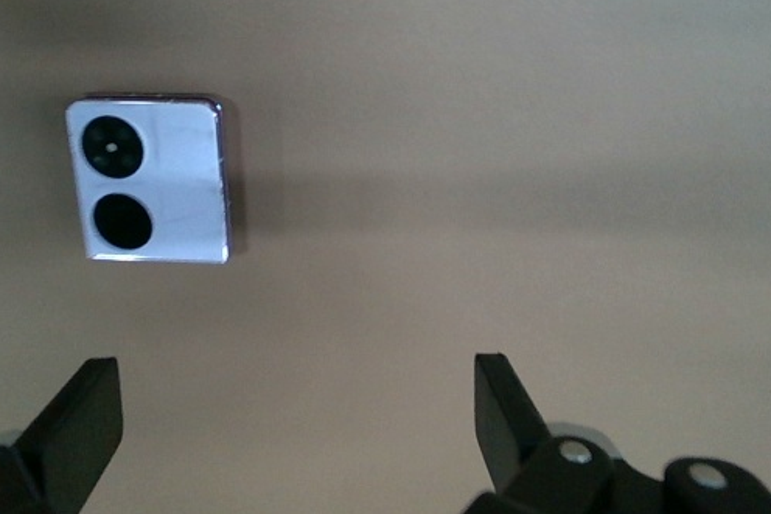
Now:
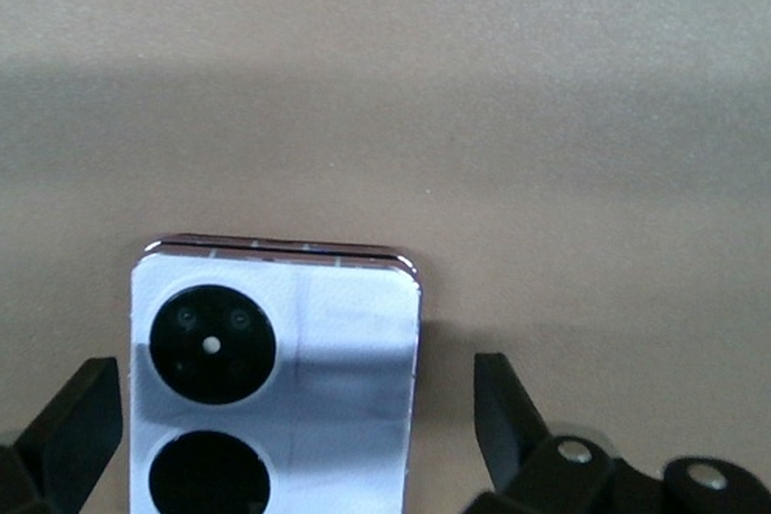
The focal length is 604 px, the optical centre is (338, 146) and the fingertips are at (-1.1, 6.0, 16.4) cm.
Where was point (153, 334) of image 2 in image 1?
[82, 142]
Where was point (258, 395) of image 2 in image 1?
[139, 173]
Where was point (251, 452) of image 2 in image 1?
[140, 204]
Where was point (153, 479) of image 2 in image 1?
[94, 219]
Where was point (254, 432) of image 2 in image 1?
[141, 193]
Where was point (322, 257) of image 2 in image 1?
[165, 99]
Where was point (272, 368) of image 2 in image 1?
[144, 158]
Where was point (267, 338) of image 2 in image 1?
[139, 142]
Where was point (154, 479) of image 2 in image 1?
[94, 219]
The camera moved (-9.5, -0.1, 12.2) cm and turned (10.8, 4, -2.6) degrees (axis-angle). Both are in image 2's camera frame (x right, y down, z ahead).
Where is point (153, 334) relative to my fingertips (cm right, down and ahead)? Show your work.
Match in image 1: (82, 142)
Lens distortion: small
Corrected for the turn = (82, 142) rotated by (-10.8, -4, 2.6) degrees = (24, 246)
Shift in x = 24 - 153 = -129 px
Pixels from centre = 24 - 338 = -314 px
Depth = (focal length * move right - pixels from centre * move ahead) / shift = (604 * (-9.5) - (-314) * 12.2) / (-129) = (-5738 - (-3830.8)) / (-129) = -1907.2 / (-129) = 14.8 cm
Right of the camera = (x - centre x) * depth / focal length = (153 - 338) * 14.8 / 604 = -4.5 cm
Down from the camera = (y - centre y) * depth / focal length = (334 - 146) * 14.8 / 604 = 4.6 cm
Offset = (right, down, depth) - fingertips = (-4.5, 4.6, 14.8) - (-1.1, 6.0, 16.4) = (-3.4, -1.4, -1.6) cm
Would the fingertips close on that exact spot? maybe
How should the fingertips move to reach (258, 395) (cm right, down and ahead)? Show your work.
Match in image 1: (139, 173)
Lens distortion: small
Corrected for the turn = (139, 173) rotated by (-10.8, -4, 2.6) degrees = (81, 281)
Shift in x = 81 - 258 = -177 px
Pixels from centre = 81 - 338 = -257 px
Depth = (focal length * move right - pixels from centre * move ahead) / shift = (604 * (-9.5) - (-257) * 12.2) / (-177) = (-5738 - (-3135.4)) / (-177) = -2602.6 / (-177) = 14.7 cm
Right of the camera = (x - centre x) * depth / focal length = (258 - 338) * 14.7 / 604 = -1.9 cm
Down from the camera = (y - centre y) * depth / focal length = (395 - 146) * 14.7 / 604 = 6.1 cm
Offset = (right, down, depth) - fingertips = (-1.9, 6.1, 14.7) - (-1.1, 6.0, 16.4) = (-0.8, 0.1, -1.7) cm
Would the fingertips close on that exact spot? yes
